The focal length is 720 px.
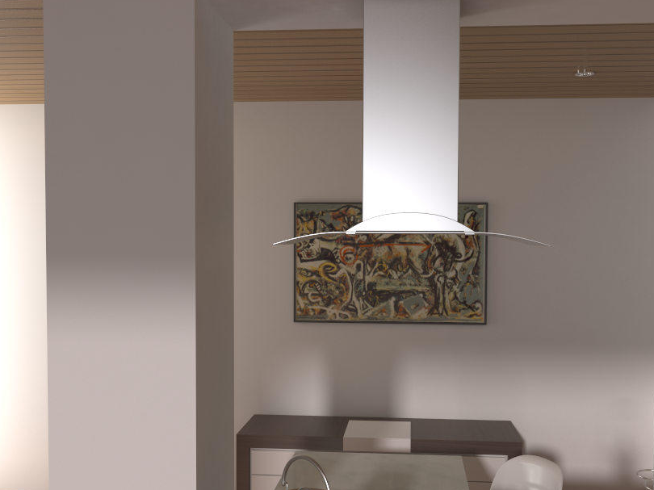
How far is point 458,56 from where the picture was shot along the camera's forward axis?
1850 mm

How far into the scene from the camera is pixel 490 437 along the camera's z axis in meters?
4.20

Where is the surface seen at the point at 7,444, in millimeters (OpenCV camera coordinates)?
(-2232, 1396, 5054)

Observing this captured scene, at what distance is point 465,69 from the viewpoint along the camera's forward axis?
3.84 meters

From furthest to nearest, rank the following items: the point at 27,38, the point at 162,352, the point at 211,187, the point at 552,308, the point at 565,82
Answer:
the point at 552,308 → the point at 565,82 → the point at 27,38 → the point at 211,187 → the point at 162,352

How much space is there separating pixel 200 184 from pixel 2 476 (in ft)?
13.5

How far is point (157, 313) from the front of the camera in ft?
6.15

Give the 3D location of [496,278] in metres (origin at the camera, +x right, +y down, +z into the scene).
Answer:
(1.11, 0.22, 4.65)

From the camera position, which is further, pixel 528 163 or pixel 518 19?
pixel 528 163

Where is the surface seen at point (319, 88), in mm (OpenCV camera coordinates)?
(-45, -949, 4378)

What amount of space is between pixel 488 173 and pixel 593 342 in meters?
1.30

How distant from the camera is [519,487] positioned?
305cm

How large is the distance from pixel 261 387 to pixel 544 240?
2122 millimetres

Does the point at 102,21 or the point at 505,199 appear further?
the point at 505,199

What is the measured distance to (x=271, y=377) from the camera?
15.8 feet

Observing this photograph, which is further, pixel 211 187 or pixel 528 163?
pixel 528 163

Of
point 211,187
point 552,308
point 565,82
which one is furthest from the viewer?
point 552,308

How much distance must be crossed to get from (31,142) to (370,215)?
12.6 feet

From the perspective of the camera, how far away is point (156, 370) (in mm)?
1874

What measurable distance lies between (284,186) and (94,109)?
116 inches

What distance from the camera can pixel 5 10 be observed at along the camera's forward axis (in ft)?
9.71

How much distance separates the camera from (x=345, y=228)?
4747 mm

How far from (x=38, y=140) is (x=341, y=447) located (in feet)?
9.59
